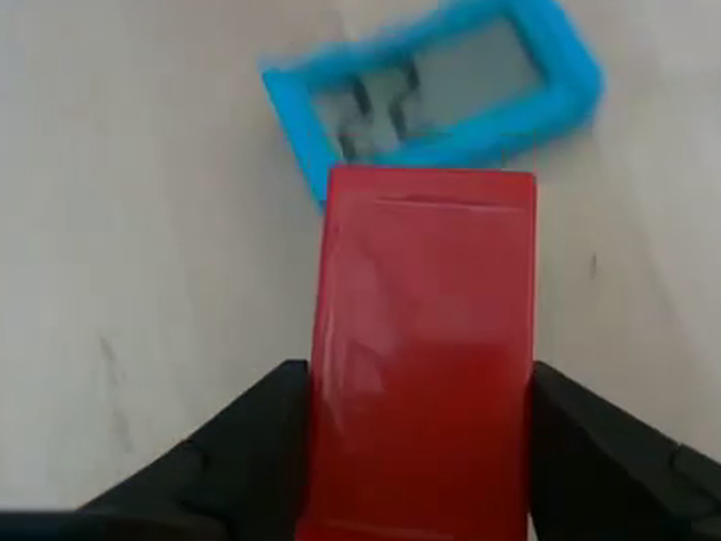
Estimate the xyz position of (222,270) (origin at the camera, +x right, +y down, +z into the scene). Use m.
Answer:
(-0.029, 0.000, 0.136)

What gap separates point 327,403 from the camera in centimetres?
9.6

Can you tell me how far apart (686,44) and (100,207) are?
0.136 metres

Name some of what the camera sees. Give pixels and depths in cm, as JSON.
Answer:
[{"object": "red rectangular plastic block", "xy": [422, 361], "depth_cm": 9.7}, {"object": "teal rectangular block", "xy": [432, 82], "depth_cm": 13.2}]

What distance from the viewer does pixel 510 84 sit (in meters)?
0.130

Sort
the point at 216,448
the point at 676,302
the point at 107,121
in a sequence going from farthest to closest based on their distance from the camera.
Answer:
1. the point at 107,121
2. the point at 676,302
3. the point at 216,448

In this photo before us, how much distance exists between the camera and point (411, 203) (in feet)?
0.345

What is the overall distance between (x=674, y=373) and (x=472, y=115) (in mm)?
64

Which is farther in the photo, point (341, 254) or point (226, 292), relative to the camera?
point (226, 292)

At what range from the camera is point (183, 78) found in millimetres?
151

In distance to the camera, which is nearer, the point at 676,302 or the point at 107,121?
the point at 676,302

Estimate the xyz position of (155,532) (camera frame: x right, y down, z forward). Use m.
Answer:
(-0.014, 0.017, 0.042)

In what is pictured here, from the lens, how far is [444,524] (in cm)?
9.0

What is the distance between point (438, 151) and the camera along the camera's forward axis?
0.126 metres

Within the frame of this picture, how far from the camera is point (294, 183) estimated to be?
0.141m

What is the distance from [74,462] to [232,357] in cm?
3.8

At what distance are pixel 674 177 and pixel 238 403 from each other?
10.3 cm

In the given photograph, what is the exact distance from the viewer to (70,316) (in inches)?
5.35
